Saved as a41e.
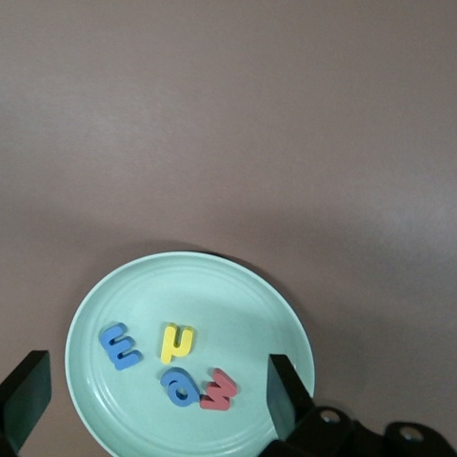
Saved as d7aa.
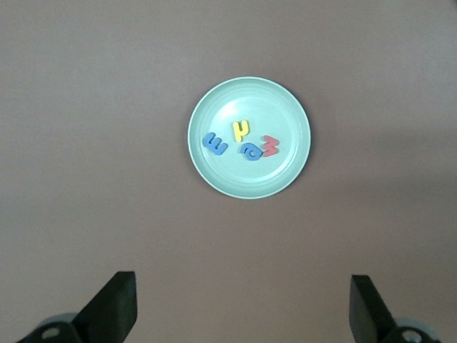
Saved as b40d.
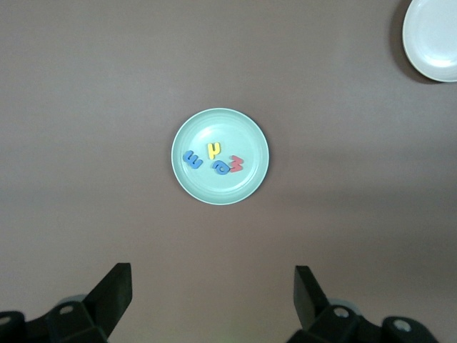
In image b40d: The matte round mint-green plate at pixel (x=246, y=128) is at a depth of 57.2 centimetres.
